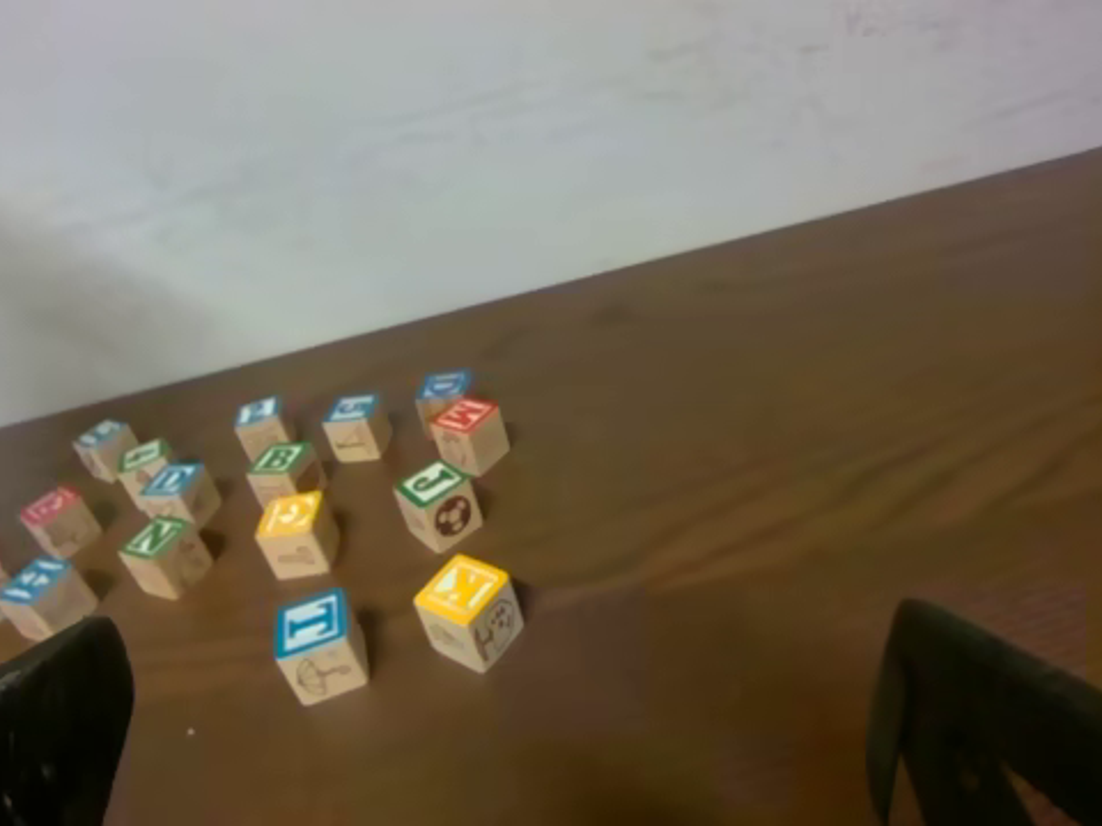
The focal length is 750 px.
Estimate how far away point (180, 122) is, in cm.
54.0
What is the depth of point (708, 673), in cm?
27.7
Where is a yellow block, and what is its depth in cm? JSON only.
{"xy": [464, 586], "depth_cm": 30.1}
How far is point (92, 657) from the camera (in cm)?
8.7
